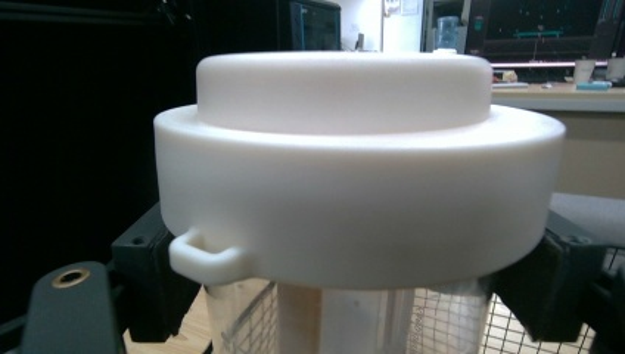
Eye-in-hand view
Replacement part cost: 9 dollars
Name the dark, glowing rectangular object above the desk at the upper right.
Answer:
It looks like a screen or monitor.
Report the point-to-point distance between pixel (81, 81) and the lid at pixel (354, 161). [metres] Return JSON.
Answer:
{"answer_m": 1.130}
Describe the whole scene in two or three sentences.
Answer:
A large white lid on a clear container fills the middle of the view, with dark gripper parts on either side of it. Behind it are a dark area on the left and a desk with a screen and some small items on the right. A wire grid and a light wooden surface can be seen lower down.
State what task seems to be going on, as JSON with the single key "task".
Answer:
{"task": "gripping or handling a lidded container"}
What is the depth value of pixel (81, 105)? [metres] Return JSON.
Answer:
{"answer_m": 0.928}
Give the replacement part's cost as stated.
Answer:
9 dollars
